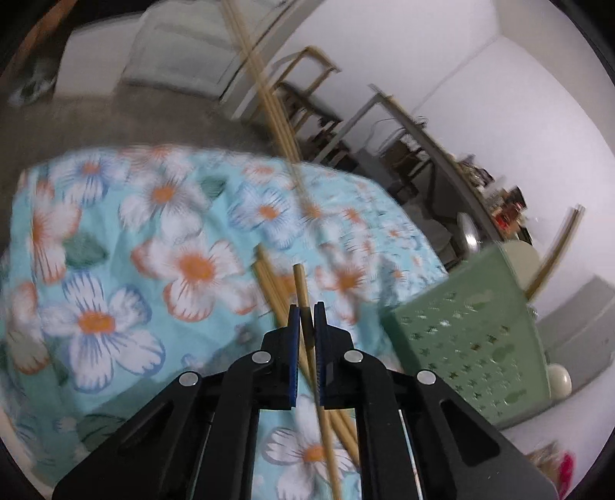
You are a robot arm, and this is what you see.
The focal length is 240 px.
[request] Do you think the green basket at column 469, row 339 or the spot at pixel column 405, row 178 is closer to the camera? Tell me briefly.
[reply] Going with the green basket at column 469, row 339.
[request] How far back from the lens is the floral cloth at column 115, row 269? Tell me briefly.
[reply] Estimated at 10.7 cm.
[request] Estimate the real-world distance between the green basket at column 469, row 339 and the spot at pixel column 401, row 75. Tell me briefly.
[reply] Looks like 228.3 cm.
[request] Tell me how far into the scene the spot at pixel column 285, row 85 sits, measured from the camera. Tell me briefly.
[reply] 115.3 cm from the camera.
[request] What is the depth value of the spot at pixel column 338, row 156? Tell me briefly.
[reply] I'd estimate 177.8 cm.
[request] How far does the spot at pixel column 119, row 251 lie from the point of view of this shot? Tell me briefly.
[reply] Somewhere near 11.4 cm.
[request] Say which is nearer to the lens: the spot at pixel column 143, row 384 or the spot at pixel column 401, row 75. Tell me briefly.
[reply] The spot at pixel column 143, row 384, I think.
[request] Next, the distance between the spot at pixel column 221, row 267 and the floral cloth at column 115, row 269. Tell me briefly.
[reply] 7.4 cm or so.
